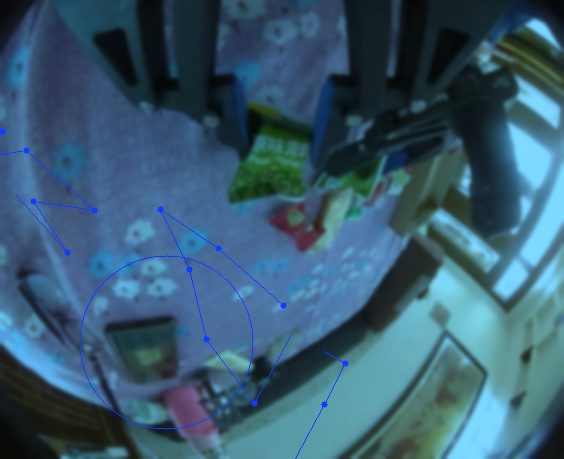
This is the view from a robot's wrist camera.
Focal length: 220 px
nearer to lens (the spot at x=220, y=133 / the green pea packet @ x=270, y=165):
The spot at x=220, y=133.
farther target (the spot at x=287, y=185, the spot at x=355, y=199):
The spot at x=355, y=199.
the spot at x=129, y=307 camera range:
14.1 centimeters.
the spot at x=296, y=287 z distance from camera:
30.0 centimeters.
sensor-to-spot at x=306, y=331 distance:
50.9 centimeters.
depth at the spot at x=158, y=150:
9.8 centimeters.
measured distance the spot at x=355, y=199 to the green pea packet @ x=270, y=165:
15.5 centimeters.
